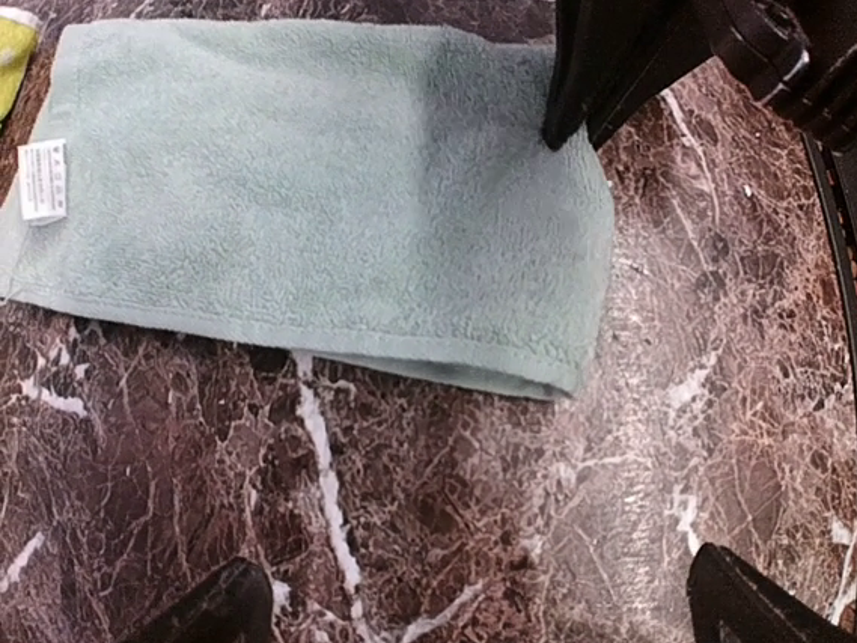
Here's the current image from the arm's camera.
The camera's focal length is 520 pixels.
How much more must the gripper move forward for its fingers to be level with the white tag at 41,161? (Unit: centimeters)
About 8.5 centimeters.
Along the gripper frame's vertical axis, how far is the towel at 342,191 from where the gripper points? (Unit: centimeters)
The gripper's vertical error to the towel at 342,191, expressed in its own frame, is 5.8 centimeters up.
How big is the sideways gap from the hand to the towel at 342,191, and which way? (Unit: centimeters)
That's 4.4 centimeters to the left.
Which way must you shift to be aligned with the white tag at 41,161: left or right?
Easy: left.
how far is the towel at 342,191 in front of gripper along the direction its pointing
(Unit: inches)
Approx. 3.9 inches.
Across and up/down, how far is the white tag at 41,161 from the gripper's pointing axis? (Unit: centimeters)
It's 15.9 centimeters to the left and 8.2 centimeters up in the gripper's frame.
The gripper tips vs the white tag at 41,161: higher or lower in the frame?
The gripper tips are lower in the frame.
